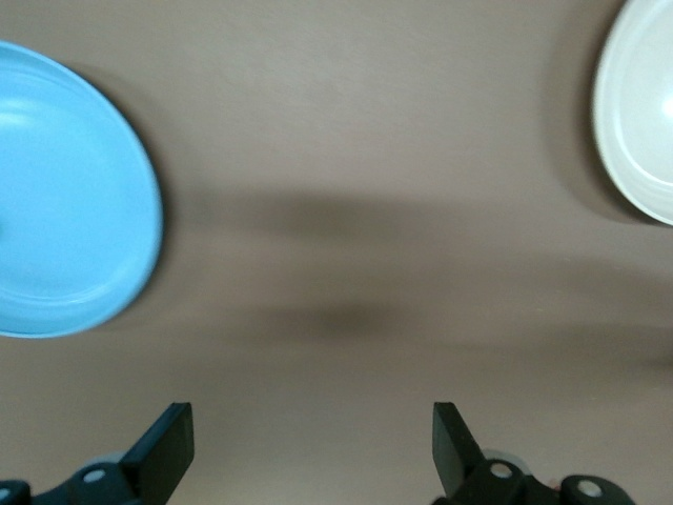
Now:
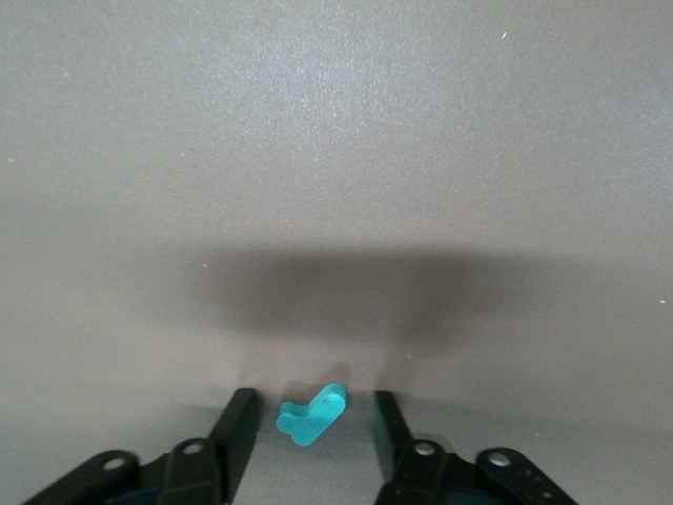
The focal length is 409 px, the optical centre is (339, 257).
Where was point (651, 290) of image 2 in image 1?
[590, 392]
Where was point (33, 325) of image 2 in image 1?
[338, 416]
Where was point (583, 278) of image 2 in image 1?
[564, 389]
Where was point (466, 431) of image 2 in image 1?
[515, 447]
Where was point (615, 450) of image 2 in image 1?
[574, 451]
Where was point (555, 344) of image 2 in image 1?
[553, 413]
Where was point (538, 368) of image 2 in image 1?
[545, 422]
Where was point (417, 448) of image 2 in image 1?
on the gripper
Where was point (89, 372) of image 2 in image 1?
[360, 433]
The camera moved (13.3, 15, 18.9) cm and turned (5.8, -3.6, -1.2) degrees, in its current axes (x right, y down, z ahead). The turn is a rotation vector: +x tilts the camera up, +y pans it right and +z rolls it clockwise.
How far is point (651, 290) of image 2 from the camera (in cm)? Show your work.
Same point in image 1: (590, 392)
Lens distortion: small
Without the rotation = (590, 392) rotated by (-5.8, 3.6, 1.2) degrees = (635, 453)
Shift in y = 453 - 290 = 163 px
Pixels from centre = 453 - 257 = 196 px
Depth = (focal length * move down - pixels from centre * move ahead) / shift = (409 * 15 - 196 * 18.9) / 163 = (6135 - 3704.4) / 163 = 2430.6 / 163 = 14.9 cm
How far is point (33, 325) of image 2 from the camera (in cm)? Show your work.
Same point in image 1: (338, 416)
Lens distortion: small
Without the rotation = (338, 416) rotated by (-5.8, 3.6, 1.2) degrees = (360, 466)
Shift in x = 360 - 33 = 327 px
Pixels from centre = 360 - 339 = 21 px
Depth = (focal length * move right - pixels from centre * move ahead) / shift = (409 * 13.3 - 21 * 18.9) / 327 = (5439.7 - 396.9) / 327 = 5042.8 / 327 = 15.4 cm
